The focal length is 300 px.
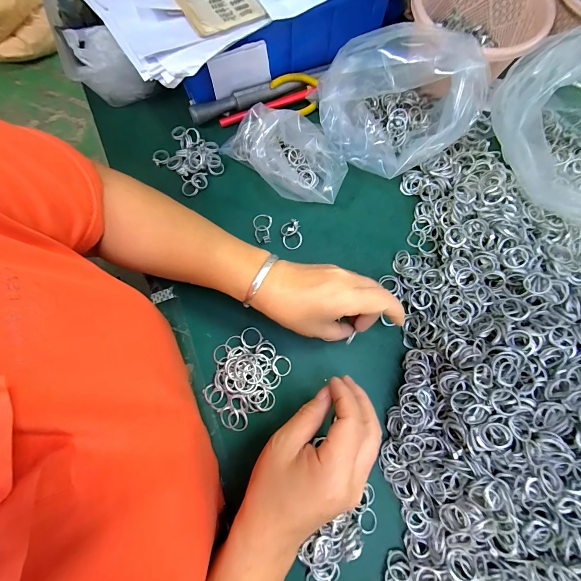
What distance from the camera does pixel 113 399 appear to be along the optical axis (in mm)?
190

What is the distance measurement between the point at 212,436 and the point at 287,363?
0.104 metres

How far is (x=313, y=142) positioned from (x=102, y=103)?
0.959ft

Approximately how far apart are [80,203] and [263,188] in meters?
0.203

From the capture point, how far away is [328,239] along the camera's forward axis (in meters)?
0.355

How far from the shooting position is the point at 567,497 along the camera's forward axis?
24.0cm

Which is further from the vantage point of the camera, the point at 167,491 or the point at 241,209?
the point at 241,209

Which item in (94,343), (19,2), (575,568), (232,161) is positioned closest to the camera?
(94,343)

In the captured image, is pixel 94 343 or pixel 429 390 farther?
pixel 429 390

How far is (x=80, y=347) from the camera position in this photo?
17.8 centimetres

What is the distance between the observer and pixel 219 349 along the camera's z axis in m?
0.323

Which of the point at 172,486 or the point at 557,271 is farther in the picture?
the point at 557,271

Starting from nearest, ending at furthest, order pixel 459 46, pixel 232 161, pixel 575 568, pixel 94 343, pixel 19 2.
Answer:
pixel 94 343
pixel 575 568
pixel 459 46
pixel 232 161
pixel 19 2

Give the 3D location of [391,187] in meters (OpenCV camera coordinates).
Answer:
(0.127, -0.128, 0.374)

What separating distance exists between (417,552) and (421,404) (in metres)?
0.127

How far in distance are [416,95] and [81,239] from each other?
1.353 feet

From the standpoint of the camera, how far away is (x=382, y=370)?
1.053ft

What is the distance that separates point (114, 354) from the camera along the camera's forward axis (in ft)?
0.645

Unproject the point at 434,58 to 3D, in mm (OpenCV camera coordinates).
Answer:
(140, -226, 291)

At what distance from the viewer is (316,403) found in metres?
0.237

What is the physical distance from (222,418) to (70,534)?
16.6 cm

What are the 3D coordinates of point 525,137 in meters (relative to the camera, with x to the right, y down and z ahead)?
(0.218, -0.142, 0.277)

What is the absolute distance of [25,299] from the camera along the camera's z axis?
15.6cm
